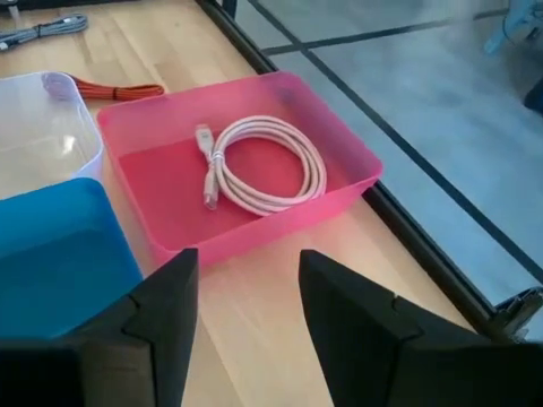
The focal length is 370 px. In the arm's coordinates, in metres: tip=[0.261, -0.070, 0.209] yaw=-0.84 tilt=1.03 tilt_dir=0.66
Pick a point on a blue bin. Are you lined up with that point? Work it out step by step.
Blue bin: pixel (9, 269)
Where the gripper would land, going straight down: (197, 403)
Offset right in the picture: about -0.176 m
Offset up in the picture: about 0.102 m
Picture right, in the arm's axes = (cos(yaw), sin(yaw)) = (cos(-0.84), sin(-0.84)) = (0.667, -0.745)
Picture up, in the arm's axes = (-sin(yaw), cos(yaw)) = (0.745, 0.667)
Move = offset right * picture right + offset up * picture up = -0.176 * (0.667, -0.745) + 0.102 * (0.745, 0.667) = (-0.041, 0.199) m
New position = tip + move = (0.261, -0.070) + (-0.041, 0.199) = (0.220, 0.129) m
Length of the move = sqrt((-0.041)^2 + 0.199^2) = 0.203 m
Lined up (within 0.02 m)? 0.203 >= 0.02, so no
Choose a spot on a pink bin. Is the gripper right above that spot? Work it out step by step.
Pink bin: pixel (147, 126)
Where the gripper would land, going straight down: (197, 403)
Offset right in the picture: about -0.070 m
Offset up in the picture: about 0.274 m
Picture right, in the arm's axes = (cos(yaw), sin(yaw)) = (cos(-0.84), sin(-0.84)) = (0.667, -0.745)
Picture up, in the arm's axes = (-sin(yaw), cos(yaw)) = (0.745, 0.667)
Move = offset right * picture right + offset up * picture up = -0.070 * (0.667, -0.745) + 0.274 * (0.745, 0.667) = (0.157, 0.235) m
New position = tip + move = (0.261, -0.070) + (0.157, 0.235) = (0.418, 0.165) m
Length of the move = sqrt(0.157^2 + 0.235^2) = 0.283 m
Lined up (within 0.02 m)? 0.283 >= 0.02, so no
